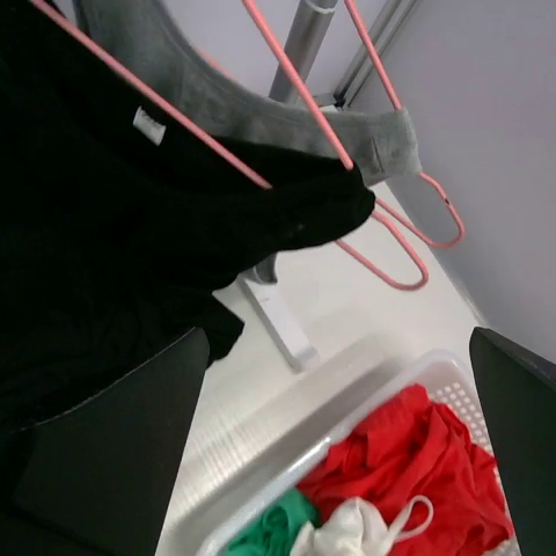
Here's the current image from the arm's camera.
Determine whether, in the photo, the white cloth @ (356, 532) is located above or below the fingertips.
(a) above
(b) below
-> (b)
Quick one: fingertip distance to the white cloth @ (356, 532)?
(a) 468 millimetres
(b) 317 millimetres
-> (b)
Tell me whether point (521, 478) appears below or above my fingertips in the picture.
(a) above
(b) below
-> (b)
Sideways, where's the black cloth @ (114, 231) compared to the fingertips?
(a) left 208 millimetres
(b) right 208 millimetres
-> (a)
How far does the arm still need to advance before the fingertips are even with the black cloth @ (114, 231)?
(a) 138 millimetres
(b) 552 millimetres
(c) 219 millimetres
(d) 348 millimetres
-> (c)
